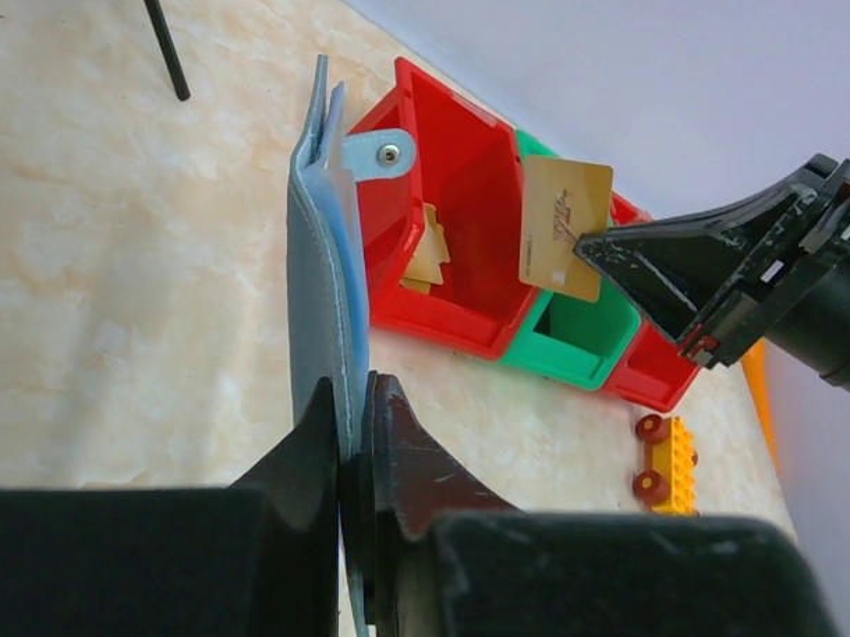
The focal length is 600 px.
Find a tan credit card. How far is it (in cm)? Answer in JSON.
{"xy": [562, 227], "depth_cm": 36.3}
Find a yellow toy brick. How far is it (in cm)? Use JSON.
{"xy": [672, 462], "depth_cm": 52.7}
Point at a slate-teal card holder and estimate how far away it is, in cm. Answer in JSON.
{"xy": [323, 275], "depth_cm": 12.1}
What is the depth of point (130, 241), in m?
0.316
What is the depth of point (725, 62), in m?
0.614
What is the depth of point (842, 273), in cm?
25.9
